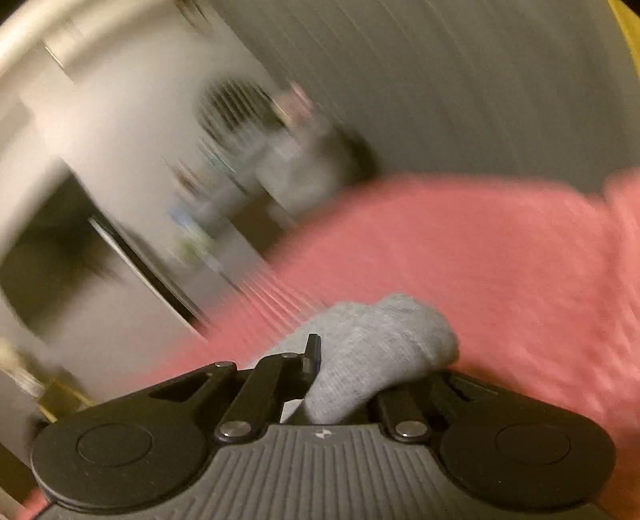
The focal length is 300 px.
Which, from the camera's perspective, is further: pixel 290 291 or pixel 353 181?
pixel 353 181

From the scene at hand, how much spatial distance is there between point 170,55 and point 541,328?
2.100m

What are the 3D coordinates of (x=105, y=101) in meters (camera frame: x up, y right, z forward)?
(1.042, -1.339, 1.211)

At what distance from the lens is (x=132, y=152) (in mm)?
1375

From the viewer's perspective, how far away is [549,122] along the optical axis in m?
0.597

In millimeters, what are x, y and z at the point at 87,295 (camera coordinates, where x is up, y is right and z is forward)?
(-144, -1545, 1481)

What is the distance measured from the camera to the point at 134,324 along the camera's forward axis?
1654 millimetres

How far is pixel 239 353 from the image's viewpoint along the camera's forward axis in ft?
1.251

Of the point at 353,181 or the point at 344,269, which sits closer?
the point at 344,269

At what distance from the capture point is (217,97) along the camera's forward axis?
147.4 centimetres

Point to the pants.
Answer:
(380, 340)

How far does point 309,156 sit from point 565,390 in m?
1.200

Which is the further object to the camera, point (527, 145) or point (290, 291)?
point (527, 145)

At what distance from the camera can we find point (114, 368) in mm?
1616

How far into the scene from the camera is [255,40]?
1.313m

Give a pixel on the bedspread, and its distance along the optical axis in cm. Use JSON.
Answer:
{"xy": [500, 256], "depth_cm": 22.5}

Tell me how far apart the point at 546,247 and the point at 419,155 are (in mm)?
1140

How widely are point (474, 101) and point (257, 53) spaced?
135.2cm

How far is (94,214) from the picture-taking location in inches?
53.55
